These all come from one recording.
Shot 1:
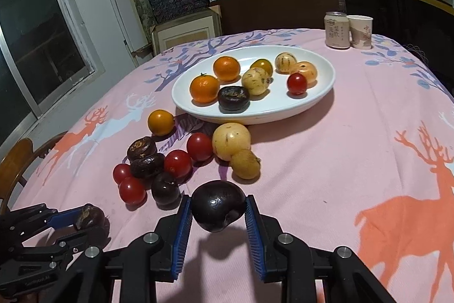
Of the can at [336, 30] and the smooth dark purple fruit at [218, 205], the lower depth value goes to the smooth dark purple fruit.
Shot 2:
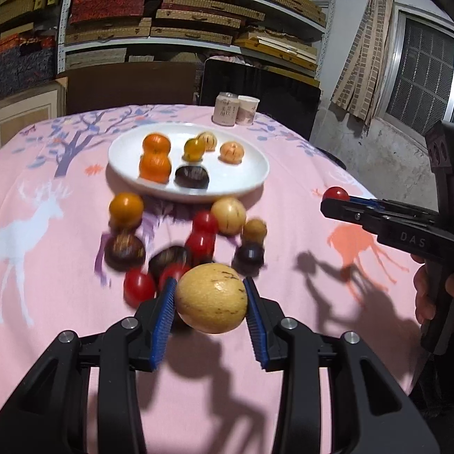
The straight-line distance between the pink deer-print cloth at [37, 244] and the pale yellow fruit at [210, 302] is 22 centimetres.
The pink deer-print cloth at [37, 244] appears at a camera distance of 19 centimetres.
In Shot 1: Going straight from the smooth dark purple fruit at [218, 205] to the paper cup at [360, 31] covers 52 centimetres.
